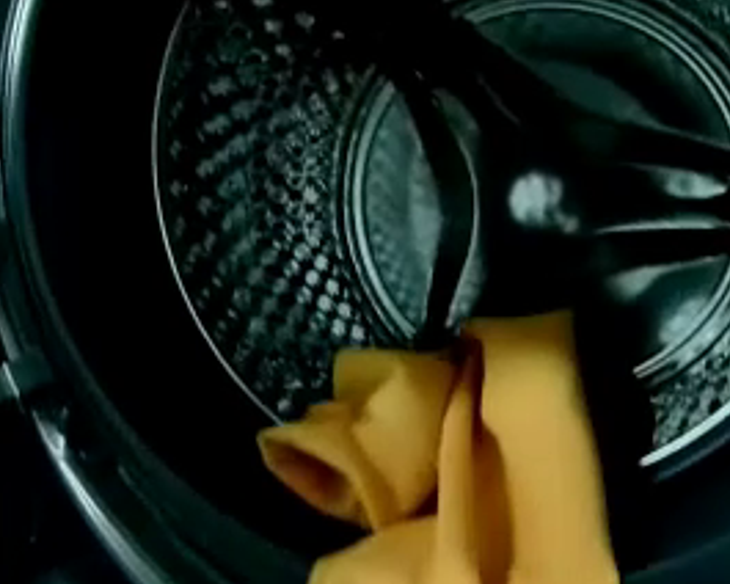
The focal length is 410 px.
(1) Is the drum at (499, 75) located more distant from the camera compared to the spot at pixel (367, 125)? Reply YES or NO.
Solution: NO
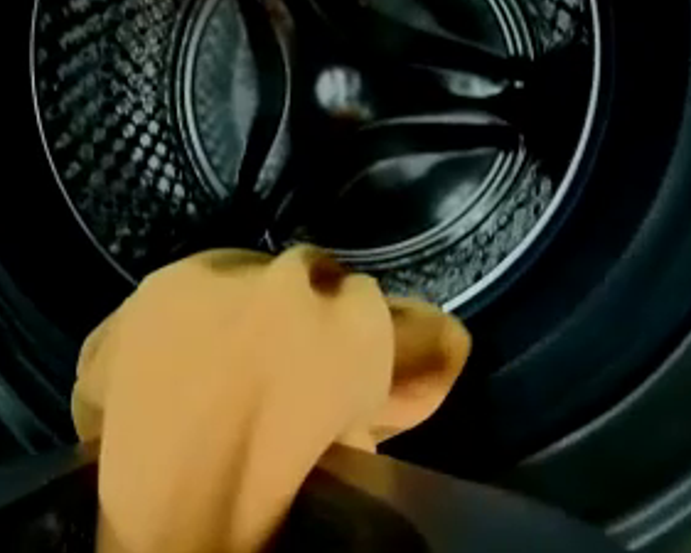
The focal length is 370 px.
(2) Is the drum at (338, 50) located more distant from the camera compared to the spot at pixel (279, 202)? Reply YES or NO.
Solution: NO
